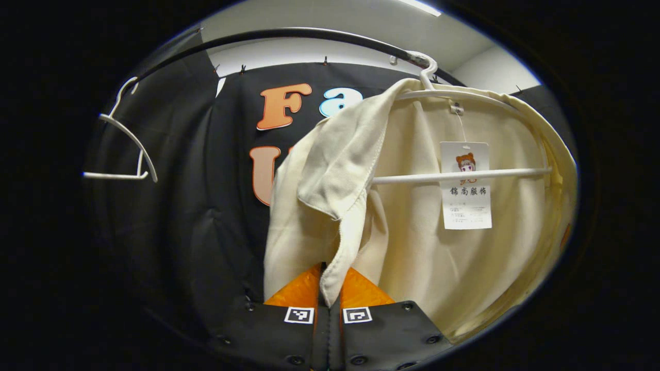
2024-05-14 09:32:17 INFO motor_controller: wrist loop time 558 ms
what is distance of the spot at pixel (322, 90) to the camera
Roughly is fine. Roughly 76 cm.
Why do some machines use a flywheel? A flywheel stores rotational energy and helps keep a machine's speed steady.
What depth does the camera see the paper tag at (466, 185) at? Roughly is fine. Maybe 10 cm.
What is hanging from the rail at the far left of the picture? An empty white hanger
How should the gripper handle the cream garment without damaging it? Grip the fabric gently and move it slowly so it doesn't tear or get yanked off its hanger.
At what distance from the camera does the spot at pixel (468, 221) appear? Roughly is fine. It's 10 cm away.
Compare the depth of the spot at pixel (196, 177) and the cream shirt at (438, 247); which is closer to the camera? The cream shirt at (438, 247).
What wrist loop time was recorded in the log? The log recorded a wrist loop time of 558 ms.
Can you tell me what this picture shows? A gripper with black and orange jaws is next to a cream garment on a white hanger, with a dark curtain and colourful letters behind it.
